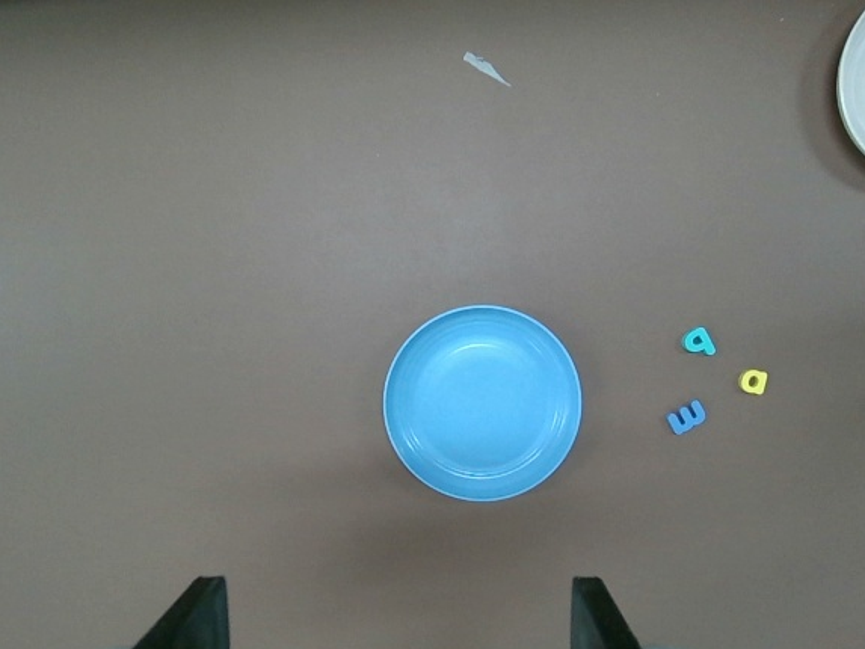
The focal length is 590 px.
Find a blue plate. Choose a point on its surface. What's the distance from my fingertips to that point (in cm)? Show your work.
Where the fingertips would meet: pixel (401, 590), depth ≈ 16.4 cm
Blue plate: pixel (482, 396), depth ≈ 60.2 cm
Ahead = object depth - fingertip depth = 60.2 - 16.4 = 43.8 cm
Right of the fingertips ≈ 5.6 cm
Down from the fingertips ≈ -3.4 cm
Distance = √(ahead² + right² + down²) = √(43.8² + 5.6² + (-3.4)²) = 44.3 cm
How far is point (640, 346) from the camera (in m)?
0.601
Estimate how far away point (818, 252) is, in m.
0.591
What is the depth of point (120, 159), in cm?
58.8
